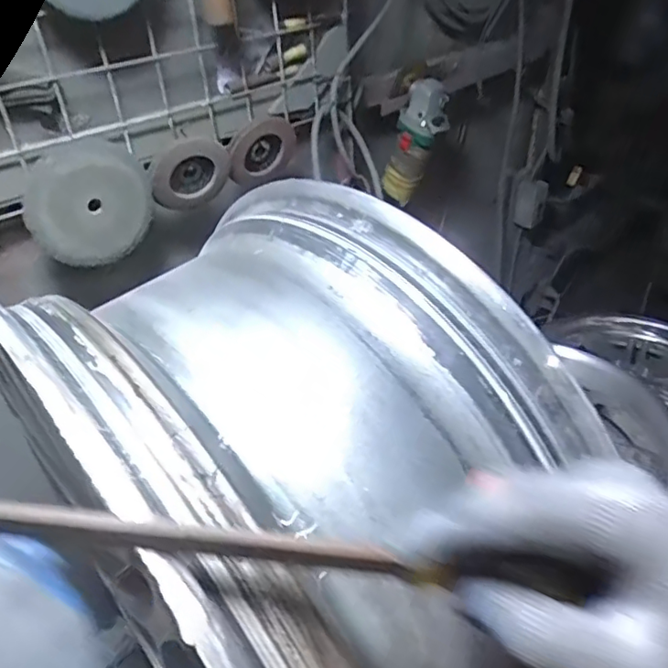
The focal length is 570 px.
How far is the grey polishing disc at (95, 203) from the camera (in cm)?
58.8
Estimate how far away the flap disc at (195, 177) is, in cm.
64.6
